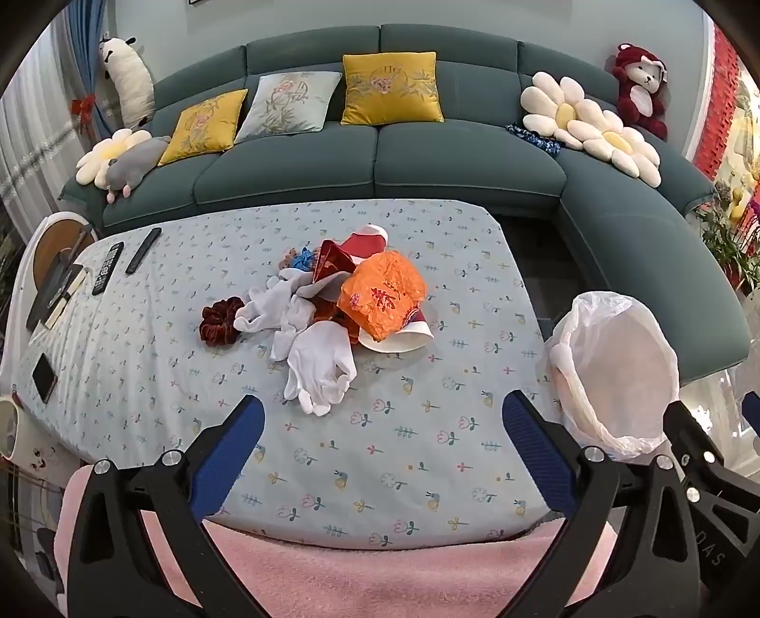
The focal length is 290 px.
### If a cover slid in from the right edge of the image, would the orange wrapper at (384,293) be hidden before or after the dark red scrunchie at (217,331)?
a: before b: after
a

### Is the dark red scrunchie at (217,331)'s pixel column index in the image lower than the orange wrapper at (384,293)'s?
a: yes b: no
a

